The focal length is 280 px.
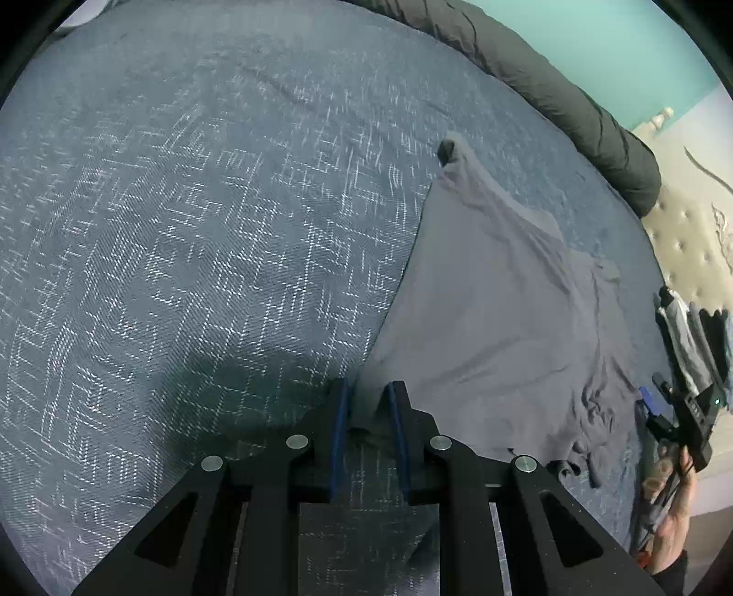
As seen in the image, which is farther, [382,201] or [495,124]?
[495,124]

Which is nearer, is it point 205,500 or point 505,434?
point 205,500

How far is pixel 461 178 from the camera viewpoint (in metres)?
0.207

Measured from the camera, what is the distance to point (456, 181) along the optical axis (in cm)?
20.2

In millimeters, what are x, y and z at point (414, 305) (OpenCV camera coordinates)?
(25, -4, 148)

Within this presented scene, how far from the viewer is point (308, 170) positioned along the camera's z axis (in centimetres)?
14.5

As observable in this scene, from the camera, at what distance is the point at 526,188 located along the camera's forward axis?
0.869 ft

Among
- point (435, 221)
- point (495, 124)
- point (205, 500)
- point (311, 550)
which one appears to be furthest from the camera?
point (495, 124)

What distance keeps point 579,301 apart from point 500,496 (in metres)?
0.252

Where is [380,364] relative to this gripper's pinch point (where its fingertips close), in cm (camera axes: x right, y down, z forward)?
(0.6, -1.1, 0.0)

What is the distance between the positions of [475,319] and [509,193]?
0.539ft

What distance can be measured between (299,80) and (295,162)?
0.376 feet

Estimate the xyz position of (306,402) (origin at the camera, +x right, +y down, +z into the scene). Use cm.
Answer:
(-2.5, 3.7, 11.1)

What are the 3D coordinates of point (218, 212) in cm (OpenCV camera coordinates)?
(-7.3, -4.9, 11.8)

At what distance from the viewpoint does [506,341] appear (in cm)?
16.2

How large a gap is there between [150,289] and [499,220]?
242 mm

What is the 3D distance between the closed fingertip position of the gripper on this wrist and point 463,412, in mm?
55

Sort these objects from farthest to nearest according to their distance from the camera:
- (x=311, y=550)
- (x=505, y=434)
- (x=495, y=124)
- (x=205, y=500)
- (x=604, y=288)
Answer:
(x=495, y=124) > (x=604, y=288) > (x=505, y=434) > (x=311, y=550) > (x=205, y=500)

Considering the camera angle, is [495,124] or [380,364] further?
[495,124]

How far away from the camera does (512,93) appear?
50.6 cm

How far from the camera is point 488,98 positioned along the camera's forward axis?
0.382 meters

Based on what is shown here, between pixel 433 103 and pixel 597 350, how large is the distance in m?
0.322

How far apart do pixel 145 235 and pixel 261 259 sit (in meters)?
0.061

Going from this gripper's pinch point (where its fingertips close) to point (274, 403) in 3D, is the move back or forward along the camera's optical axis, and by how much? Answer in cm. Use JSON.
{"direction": "back", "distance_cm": 2.5}

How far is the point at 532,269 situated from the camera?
205mm

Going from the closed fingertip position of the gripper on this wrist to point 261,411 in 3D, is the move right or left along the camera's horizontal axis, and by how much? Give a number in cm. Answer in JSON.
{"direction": "left", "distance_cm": 4.2}

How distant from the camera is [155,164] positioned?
4.21 inches
